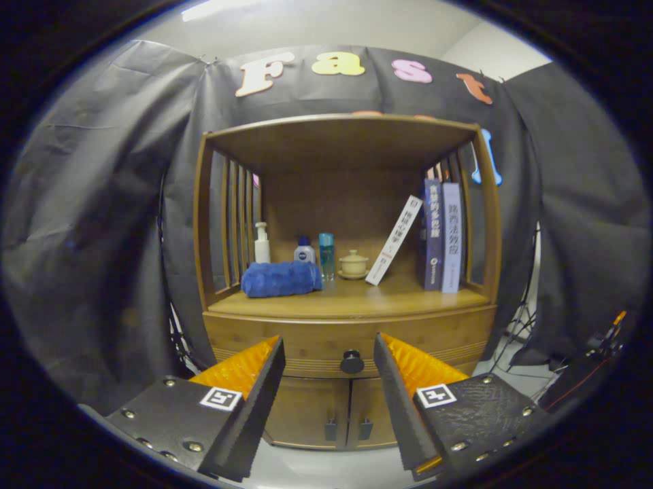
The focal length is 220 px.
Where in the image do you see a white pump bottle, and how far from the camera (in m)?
[261,245], 0.604 m

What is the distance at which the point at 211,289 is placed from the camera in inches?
14.99

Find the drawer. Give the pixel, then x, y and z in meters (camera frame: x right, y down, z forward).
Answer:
(298, 339), at (-0.045, 0.175, 0.326)

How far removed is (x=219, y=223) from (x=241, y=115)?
524 millimetres

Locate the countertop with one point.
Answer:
(381, 298)

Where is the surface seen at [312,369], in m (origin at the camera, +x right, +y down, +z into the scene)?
(-0.025, 0.245, 0.326)

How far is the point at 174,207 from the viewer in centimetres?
65.3

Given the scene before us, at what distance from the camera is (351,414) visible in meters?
0.35

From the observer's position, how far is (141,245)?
1.878 feet

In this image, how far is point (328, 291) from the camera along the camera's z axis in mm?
481

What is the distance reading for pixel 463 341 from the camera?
0.30m

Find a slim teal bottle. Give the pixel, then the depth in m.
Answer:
(326, 257), 0.605 m

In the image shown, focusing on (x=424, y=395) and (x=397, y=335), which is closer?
(x=424, y=395)

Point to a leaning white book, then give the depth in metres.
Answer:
(393, 239), 0.492 metres

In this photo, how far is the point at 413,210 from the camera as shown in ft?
1.58

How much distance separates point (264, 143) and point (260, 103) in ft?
1.70

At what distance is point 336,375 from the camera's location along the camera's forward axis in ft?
1.06

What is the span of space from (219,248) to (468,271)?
0.74 m

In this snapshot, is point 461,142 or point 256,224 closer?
point 461,142

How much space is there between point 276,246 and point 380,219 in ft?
1.11

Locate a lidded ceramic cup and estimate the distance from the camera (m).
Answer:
(354, 265), 0.571 m

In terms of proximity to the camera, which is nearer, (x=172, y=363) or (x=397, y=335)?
(x=397, y=335)

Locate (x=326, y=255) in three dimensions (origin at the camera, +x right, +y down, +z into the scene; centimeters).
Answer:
(0.1, 3.5, 60.4)
